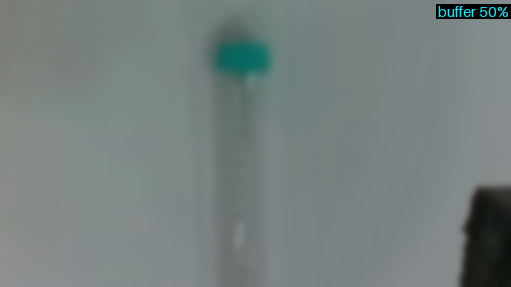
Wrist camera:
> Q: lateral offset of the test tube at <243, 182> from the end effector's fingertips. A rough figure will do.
34 mm to the right
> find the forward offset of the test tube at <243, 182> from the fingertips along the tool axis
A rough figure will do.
196 mm
